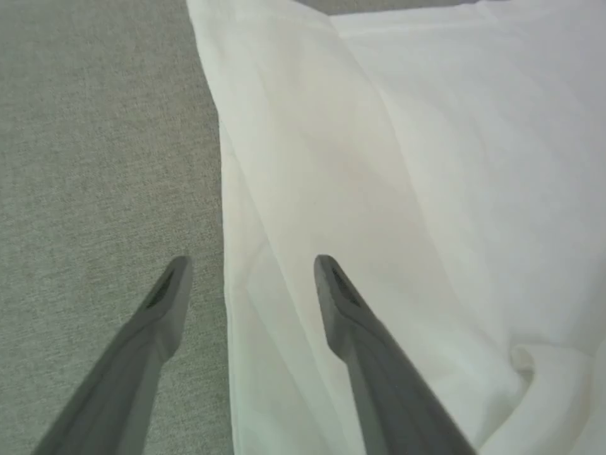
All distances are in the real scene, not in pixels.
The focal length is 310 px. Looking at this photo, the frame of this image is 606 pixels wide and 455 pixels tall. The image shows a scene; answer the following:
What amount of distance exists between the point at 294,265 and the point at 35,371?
0.380ft

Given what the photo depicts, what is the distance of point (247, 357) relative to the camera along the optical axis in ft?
0.409

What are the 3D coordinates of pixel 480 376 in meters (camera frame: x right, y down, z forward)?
(0.076, 0.064, 0.138)

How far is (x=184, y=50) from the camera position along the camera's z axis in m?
0.159

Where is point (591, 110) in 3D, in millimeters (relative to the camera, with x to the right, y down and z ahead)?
(172, -70, 200)

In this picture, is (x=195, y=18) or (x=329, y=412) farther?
(x=195, y=18)

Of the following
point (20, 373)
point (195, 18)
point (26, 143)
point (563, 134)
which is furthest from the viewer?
point (563, 134)

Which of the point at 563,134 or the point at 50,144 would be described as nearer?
the point at 50,144

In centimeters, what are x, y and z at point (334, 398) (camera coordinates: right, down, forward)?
(1.3, 7.2, 12.9)

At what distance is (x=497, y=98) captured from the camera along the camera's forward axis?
186 mm

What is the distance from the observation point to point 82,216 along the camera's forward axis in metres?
0.126

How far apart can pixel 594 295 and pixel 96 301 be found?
240 millimetres

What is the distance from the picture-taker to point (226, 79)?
0.503 ft

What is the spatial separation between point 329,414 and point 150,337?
91 mm

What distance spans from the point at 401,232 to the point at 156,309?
0.116 m

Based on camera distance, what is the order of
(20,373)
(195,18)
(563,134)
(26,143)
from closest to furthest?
1. (20,373)
2. (26,143)
3. (195,18)
4. (563,134)

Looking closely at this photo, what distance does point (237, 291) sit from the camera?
0.131 meters

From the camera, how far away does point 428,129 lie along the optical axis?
17.0 cm

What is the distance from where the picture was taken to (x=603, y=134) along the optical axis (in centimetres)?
19.7

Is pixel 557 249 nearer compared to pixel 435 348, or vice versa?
pixel 435 348

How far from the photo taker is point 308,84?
0.161 meters

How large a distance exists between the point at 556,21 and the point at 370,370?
26.0cm

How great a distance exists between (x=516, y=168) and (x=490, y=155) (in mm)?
16
